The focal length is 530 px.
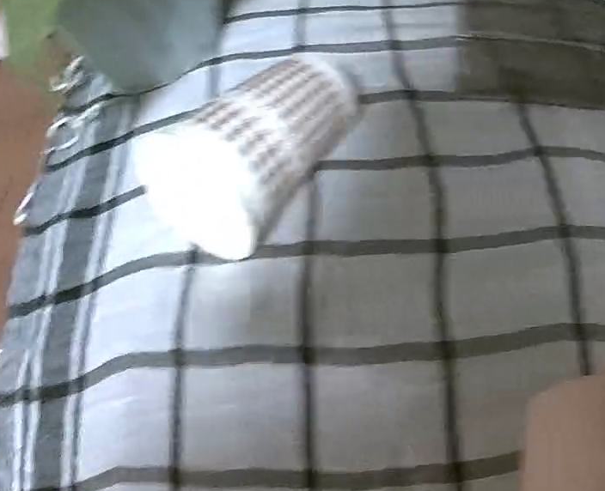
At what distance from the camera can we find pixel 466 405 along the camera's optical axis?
0.197m

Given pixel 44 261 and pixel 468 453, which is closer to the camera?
pixel 468 453

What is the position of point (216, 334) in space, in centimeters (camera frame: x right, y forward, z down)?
(-4.0, 23.7, 3.9)

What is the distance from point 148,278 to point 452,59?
0.708 feet

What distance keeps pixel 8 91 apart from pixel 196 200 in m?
0.334

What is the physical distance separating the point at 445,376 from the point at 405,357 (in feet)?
0.062

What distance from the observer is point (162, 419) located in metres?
0.222

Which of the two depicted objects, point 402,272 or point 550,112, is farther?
point 550,112

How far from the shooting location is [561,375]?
7.64 inches

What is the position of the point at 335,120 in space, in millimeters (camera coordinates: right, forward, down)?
(14, 254, -61)

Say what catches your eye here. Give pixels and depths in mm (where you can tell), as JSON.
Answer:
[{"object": "checked cloth", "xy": [344, 323], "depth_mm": 227}, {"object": "dark see-through glass", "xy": [546, 44]}]

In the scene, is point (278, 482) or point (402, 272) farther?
point (402, 272)

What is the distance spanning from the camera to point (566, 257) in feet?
0.725

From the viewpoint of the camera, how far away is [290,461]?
0.201m

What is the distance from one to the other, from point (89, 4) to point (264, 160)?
160 millimetres

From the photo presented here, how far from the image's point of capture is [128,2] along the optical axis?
0.279 m

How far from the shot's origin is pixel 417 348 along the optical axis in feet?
0.703

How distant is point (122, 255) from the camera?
27.6 cm
